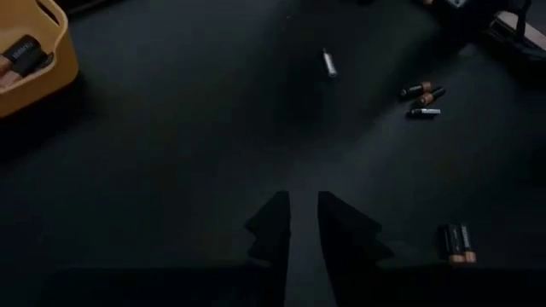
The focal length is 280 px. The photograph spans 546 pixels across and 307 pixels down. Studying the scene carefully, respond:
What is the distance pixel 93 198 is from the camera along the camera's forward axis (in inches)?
8.85

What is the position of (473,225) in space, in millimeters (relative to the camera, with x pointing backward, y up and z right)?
(-314, -80, 227)

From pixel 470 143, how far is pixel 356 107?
0.565ft

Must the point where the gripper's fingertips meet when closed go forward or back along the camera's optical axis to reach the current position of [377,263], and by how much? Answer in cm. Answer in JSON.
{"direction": "back", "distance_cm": 5.3}

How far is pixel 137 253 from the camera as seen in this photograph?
216 millimetres

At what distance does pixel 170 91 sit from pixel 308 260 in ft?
0.709

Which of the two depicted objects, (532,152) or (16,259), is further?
(532,152)

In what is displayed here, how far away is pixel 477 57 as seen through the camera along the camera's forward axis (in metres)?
0.469

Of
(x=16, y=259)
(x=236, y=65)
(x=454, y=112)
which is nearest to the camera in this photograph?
(x=16, y=259)

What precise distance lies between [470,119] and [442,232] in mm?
194

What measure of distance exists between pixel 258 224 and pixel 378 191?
255 millimetres

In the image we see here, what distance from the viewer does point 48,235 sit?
206mm

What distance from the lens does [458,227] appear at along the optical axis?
0.300 meters

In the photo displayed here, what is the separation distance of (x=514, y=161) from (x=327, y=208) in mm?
429

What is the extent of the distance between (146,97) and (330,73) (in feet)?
0.730

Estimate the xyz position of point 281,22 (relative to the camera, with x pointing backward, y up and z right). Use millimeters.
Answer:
(-379, 184, 10)

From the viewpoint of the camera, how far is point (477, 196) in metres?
0.334

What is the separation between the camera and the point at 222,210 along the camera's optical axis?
248 mm

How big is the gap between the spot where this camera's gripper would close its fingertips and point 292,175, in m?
0.171

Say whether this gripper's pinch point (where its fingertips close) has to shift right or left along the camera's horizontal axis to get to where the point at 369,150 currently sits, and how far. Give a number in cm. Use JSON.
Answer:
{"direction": "right", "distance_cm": 10.0}

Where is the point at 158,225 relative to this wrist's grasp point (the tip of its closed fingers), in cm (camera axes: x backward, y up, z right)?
(-11.9, -3.9, -10.7)

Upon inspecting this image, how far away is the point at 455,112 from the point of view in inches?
15.40

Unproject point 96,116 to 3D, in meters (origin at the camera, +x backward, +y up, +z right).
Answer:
(-0.255, 0.037, -0.166)

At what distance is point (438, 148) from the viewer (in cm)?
35.3

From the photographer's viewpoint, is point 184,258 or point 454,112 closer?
point 184,258

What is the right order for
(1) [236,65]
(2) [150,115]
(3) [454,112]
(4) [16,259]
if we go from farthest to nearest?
(3) [454,112]
(1) [236,65]
(2) [150,115]
(4) [16,259]

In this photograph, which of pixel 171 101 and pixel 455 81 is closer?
pixel 171 101
